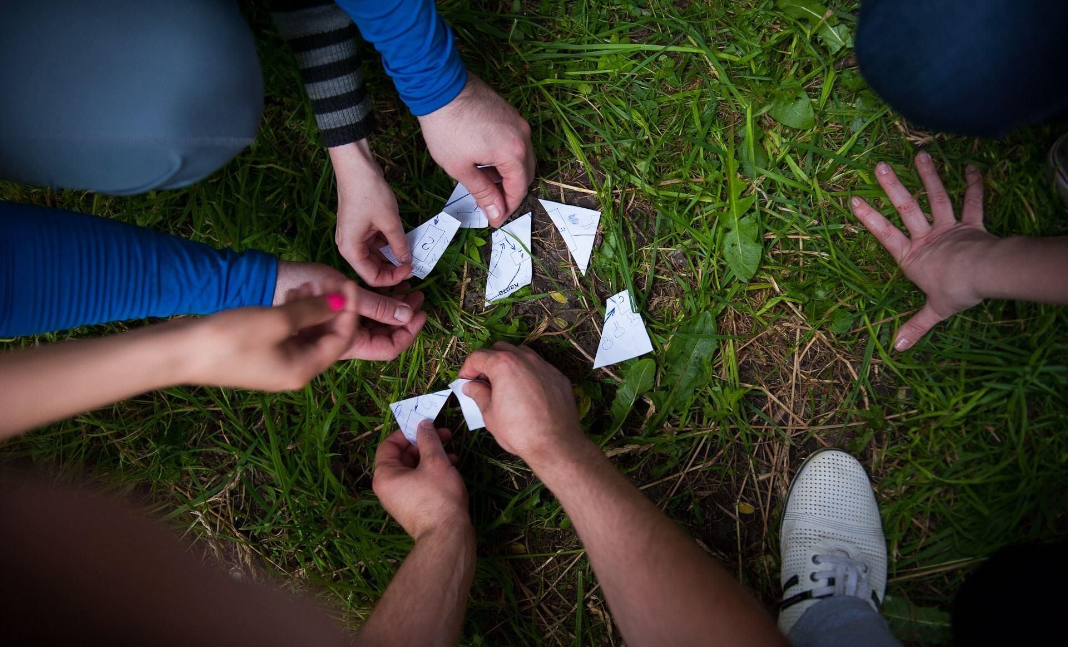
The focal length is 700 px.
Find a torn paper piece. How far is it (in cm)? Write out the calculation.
Position in the image: (509, 259)
Opposite edges: (487, 306), (522, 215)
Span in the image = √((522 − 487)² + (306 − 215)²) = 97 px
Actual span ≈ 10.2 cm
Distance = focal length × actual span / span in the image = 700 × 10.2 / 97 = 73.6 cm
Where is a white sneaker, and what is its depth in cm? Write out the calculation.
Position in the image: (830, 537)
Opposite edges: (787, 631), (839, 449)
Span in the image = √((839 − 787)² + (631 − 449)²) = 189 px
Actual span ≈ 18.7 cm
Distance = focal length × actual span / span in the image = 700 × 18.7 / 189 = 69.3 cm
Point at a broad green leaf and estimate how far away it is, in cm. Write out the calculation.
Position in the image: (916, 621)
Opposite edges: (882, 607), (950, 636)
Span in the image = √((950 − 882)² + (636 − 607)²) = 74 px
Actual span ≈ 7.2 cm
Distance = focal length × actual span / span in the image = 700 × 7.2 / 74 = 68.1 cm
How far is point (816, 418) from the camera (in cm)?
71.1
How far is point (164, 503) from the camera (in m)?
0.786
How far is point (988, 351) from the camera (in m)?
0.681
